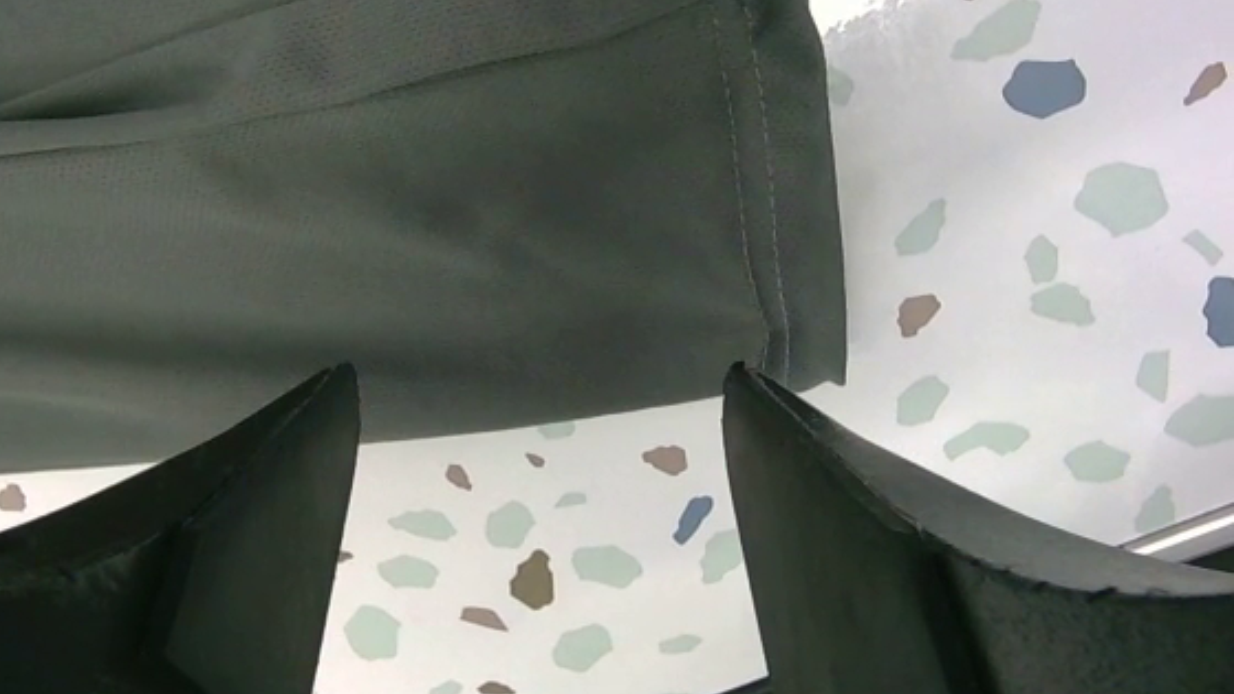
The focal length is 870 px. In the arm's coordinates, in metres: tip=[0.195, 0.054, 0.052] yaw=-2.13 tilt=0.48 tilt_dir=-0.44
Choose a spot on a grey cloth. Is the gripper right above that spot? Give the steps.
Grey cloth: pixel (256, 64)
Going straight down, the gripper lands at: (552, 288)
Error right in the picture ≈ -0.059 m
Error up in the picture ≈ 0.048 m
Picture right, in the arm's axes = (cos(yaw), sin(yaw)) = (cos(-2.13), sin(-2.13)) = (-0.531, -0.848)
Picture up, in the arm's axes = (-sin(yaw), cos(yaw)) = (0.848, -0.531)
Move = error right × picture right + error up × picture up = -0.059 × (-0.531, -0.848) + 0.048 × (0.848, -0.531) = (0.072, 0.025) m
Target = tip + move = (0.195, 0.054) + (0.072, 0.025) = (0.267, 0.079) m
Length of the move = √(0.072² + 0.025²) = 0.076 m
Lined up (within 0.02 m)? 0.076 ≥ 0.02, so no
